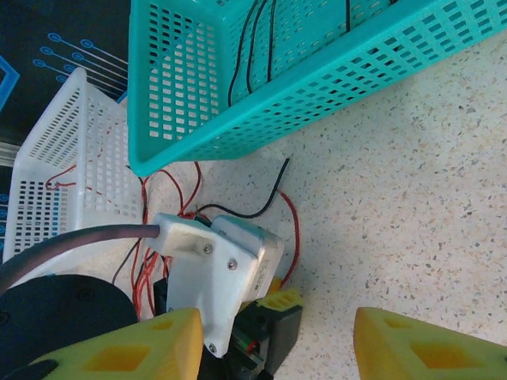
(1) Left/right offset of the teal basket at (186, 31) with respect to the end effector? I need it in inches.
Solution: For the teal basket at (186, 31): 4.1 inches to the left.
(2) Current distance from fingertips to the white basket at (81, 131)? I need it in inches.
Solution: roughly 16.6 inches
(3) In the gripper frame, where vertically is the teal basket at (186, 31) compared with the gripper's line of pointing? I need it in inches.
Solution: The teal basket at (186, 31) is 3.0 inches up.
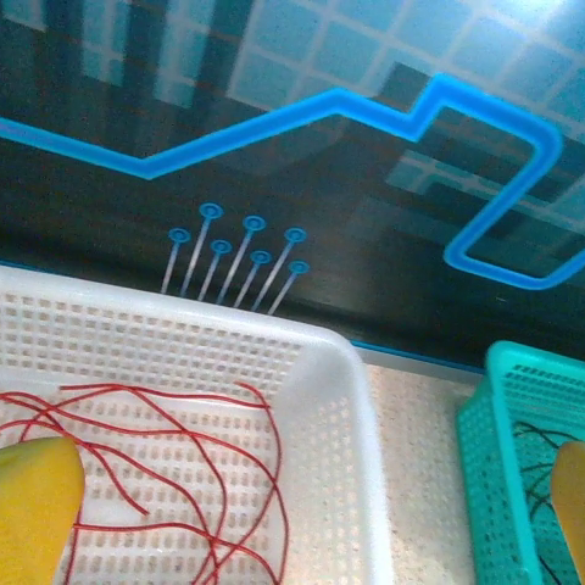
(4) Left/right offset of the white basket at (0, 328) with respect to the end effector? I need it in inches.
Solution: For the white basket: 8.9 inches to the left.
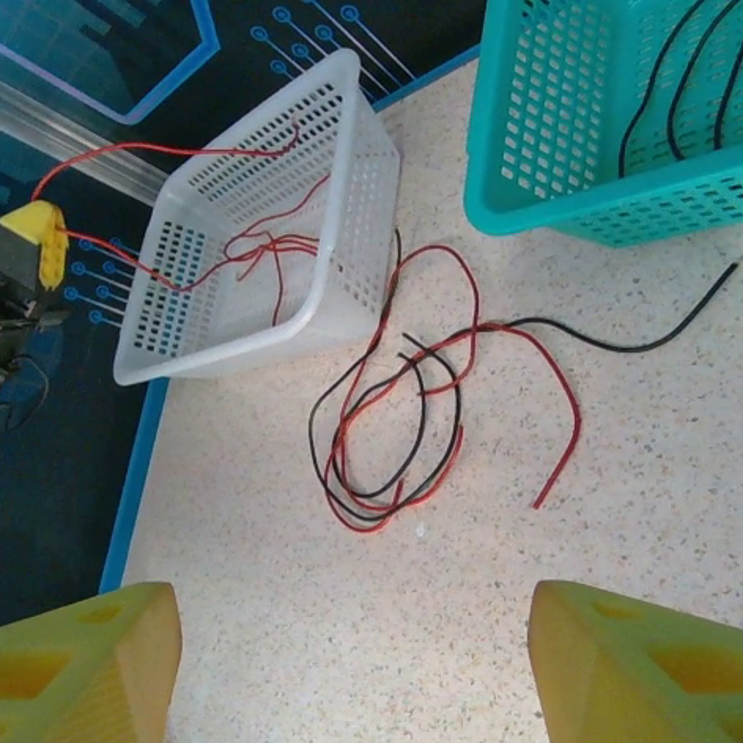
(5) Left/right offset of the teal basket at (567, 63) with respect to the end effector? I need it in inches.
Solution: For the teal basket: 5.7 inches to the right.
